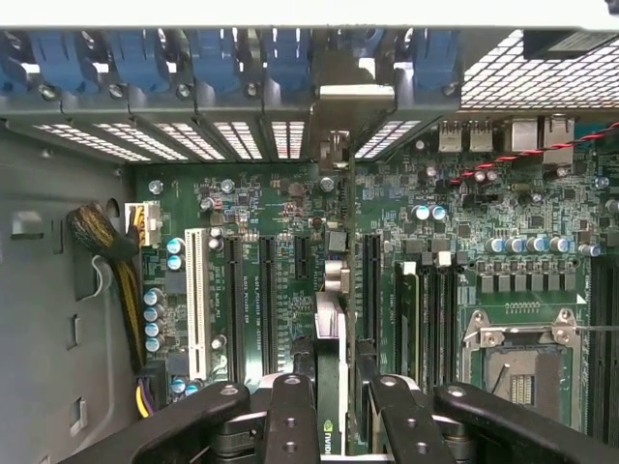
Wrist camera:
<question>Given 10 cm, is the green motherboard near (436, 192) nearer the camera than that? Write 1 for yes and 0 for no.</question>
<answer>0</answer>
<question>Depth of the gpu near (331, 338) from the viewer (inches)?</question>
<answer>5.3 in</answer>
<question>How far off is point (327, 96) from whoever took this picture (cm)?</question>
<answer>11.4 cm</answer>
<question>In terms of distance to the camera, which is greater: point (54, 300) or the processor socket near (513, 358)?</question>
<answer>The processor socket near (513, 358)</answer>
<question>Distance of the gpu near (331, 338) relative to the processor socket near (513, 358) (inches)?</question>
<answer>6.2 in</answer>
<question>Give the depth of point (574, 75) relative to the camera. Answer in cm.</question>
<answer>14.6 cm</answer>
